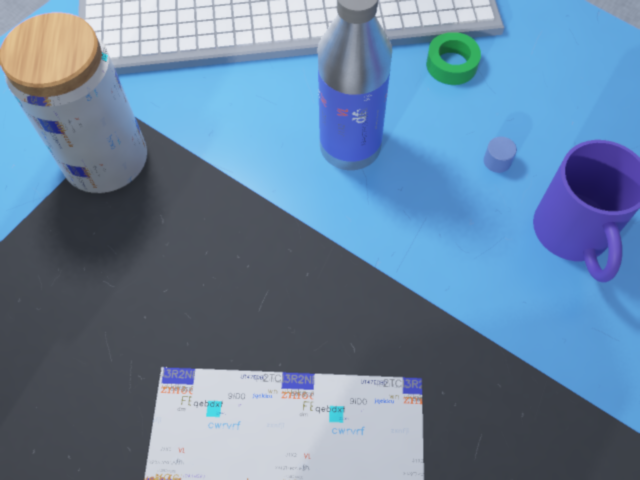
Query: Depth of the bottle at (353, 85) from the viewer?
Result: around 53.5 centimetres
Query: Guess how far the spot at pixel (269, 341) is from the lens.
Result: around 56.9 centimetres
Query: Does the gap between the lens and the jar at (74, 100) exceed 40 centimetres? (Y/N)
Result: Y
